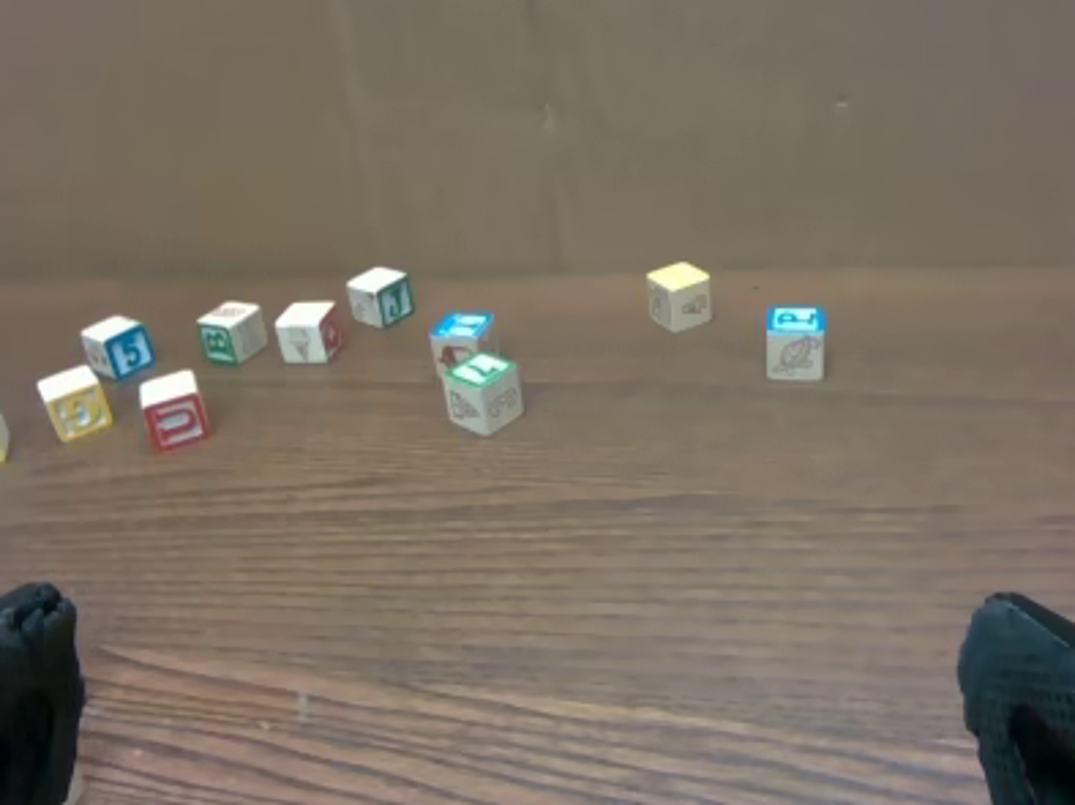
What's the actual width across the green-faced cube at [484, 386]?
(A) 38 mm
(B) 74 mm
A
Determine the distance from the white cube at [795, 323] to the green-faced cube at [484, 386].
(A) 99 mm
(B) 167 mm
B
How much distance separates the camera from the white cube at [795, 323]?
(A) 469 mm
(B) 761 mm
A
